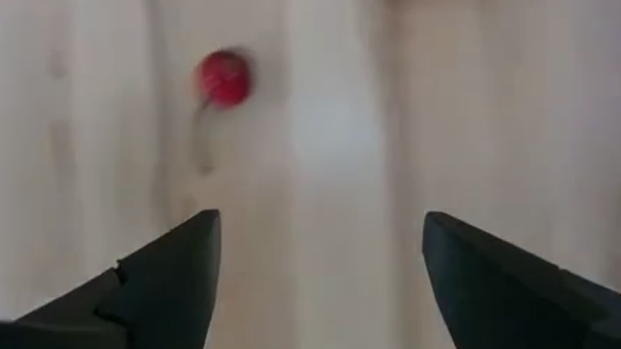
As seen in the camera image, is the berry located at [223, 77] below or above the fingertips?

above

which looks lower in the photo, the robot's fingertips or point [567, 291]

point [567, 291]

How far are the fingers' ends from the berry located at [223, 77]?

about 0.089 m

